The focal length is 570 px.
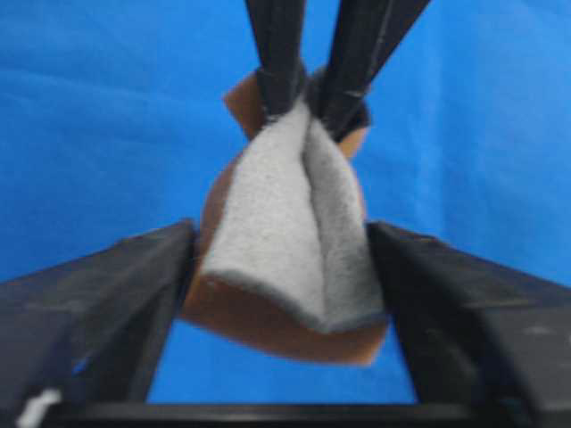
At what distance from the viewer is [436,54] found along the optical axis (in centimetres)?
32.5

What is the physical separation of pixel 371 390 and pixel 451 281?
17.0 cm

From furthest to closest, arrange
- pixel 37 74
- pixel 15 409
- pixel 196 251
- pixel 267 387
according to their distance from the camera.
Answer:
1. pixel 37 74
2. pixel 267 387
3. pixel 196 251
4. pixel 15 409

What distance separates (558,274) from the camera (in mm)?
289

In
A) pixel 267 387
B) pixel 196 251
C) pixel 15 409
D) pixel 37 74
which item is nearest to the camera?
pixel 15 409

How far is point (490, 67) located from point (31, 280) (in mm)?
294

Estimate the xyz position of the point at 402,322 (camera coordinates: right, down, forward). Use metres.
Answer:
(0.031, 0.027, 0.137)

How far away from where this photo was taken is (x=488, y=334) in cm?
8.9

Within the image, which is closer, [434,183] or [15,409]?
[15,409]

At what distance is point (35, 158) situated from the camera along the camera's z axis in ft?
0.914

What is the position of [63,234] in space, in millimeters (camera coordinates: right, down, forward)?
(-100, 12, 268)

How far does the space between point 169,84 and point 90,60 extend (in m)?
0.043

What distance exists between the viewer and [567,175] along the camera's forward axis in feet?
1.011

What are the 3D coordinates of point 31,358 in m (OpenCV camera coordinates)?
(-0.039, 0.024, 0.090)

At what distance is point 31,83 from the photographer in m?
0.291

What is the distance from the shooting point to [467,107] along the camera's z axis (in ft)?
1.036

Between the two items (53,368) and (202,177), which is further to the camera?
(202,177)

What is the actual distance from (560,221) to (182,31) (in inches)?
8.95

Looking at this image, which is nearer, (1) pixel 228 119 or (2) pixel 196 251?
(2) pixel 196 251

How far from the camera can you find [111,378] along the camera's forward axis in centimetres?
12.6

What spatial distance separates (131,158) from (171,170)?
21mm

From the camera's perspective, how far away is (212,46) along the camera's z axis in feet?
1.018

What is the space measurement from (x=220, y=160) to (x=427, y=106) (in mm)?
119
